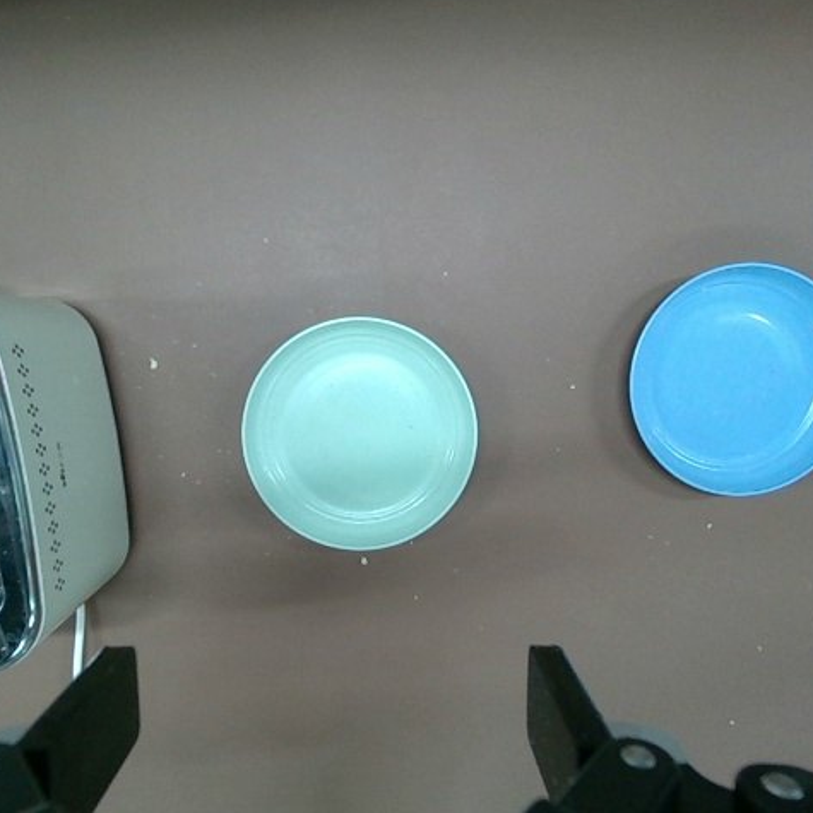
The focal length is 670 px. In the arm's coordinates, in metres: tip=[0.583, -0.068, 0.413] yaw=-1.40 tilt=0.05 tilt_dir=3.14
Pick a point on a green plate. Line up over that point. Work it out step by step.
Green plate: pixel (358, 418)
Where the gripper would land: (369, 418)
Gap right in the picture ≈ -0.009 m
Gap up in the picture ≈ 0.000 m
Picture right, in the arm's axes = (cos(yaw), sin(yaw)) = (cos(-1.40), sin(-1.40)) = (0.170, -0.985)
Picture up, in the arm's axes = (-sin(yaw), cos(yaw)) = (0.985, 0.170)
Move = gap right × picture right + gap up × picture up = -0.009 × (0.170, -0.985) + 0.000 × (0.985, 0.170) = (-0.002, 0.009) m
New position = tip + move = (0.583, -0.068) + (-0.002, 0.009) = (0.581, -0.059) m
Length of the move = √((-0.002)² + 0.009²) = 0.009 m
Lined up already (within 0.02 m)? 0.009 < 0.02, so yes
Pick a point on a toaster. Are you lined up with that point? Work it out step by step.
Toaster: pixel (16, 367)
Where the gripper would land: (369, 418)
Gap right in the picture ≈ -0.222 m
Gap up in the picture ≈ 0.060 m
Picture right, in the arm's axes = (cos(yaw), sin(yaw)) = (cos(-1.40), sin(-1.40)) = (0.170, -0.985)
Picture up, in the arm's axes = (-sin(yaw), cos(yaw)) = (0.985, 0.170)
Move = gap right × picture right + gap up × picture up = -0.222 × (0.170, -0.985) + 0.060 × (0.985, 0.170) = (0.021, 0.229) m
New position = tip + move = (0.583, -0.068) + (0.021, 0.229) = (0.604, 0.161) m
Length of the move = √(0.021² + 0.229²) = 0.230 m
Lined up (within 0.02 m)? 0.230 ≥ 0.02, so no
